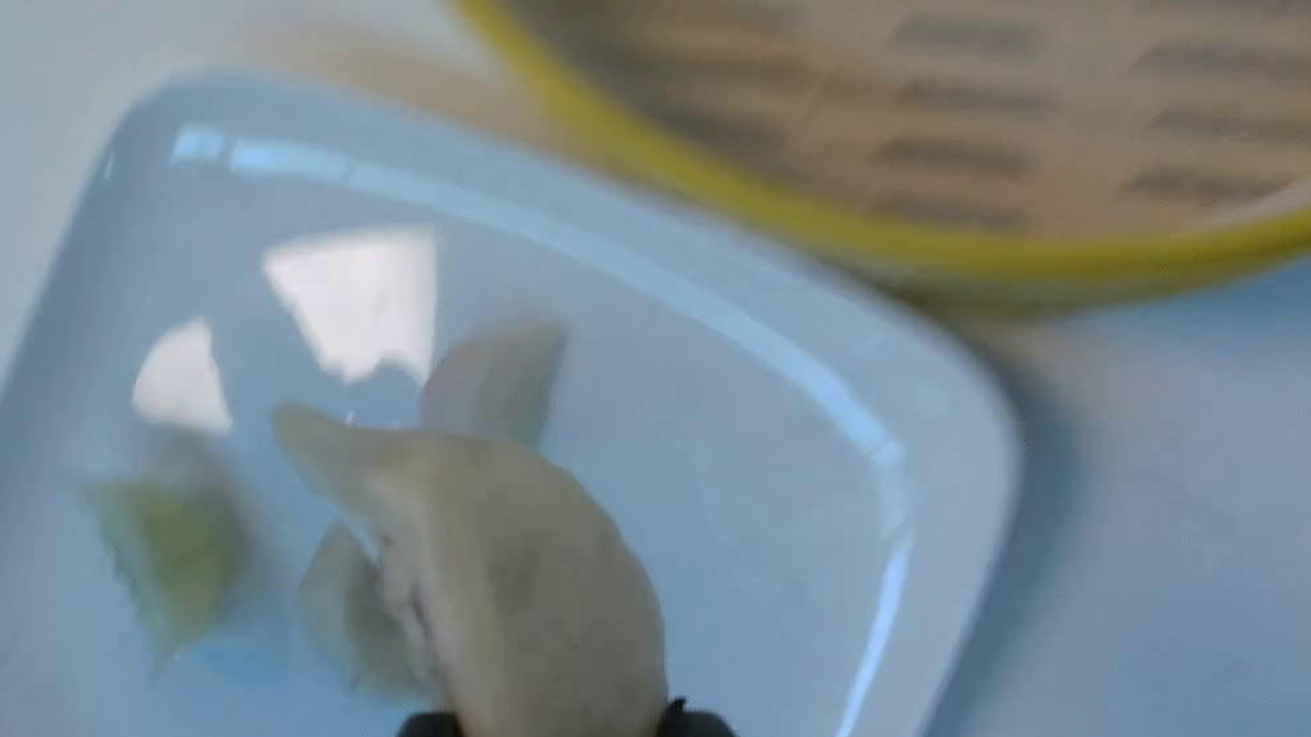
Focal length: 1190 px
Prompt: Let me know the depth of the green dumpling.
Response: ~0.292 meters

Prompt: Depth of the plate from the viewer?
Response: ~0.298 meters

Prompt: Not the length, the width: how wide is the green dumpling?
Response: ~0.031 meters

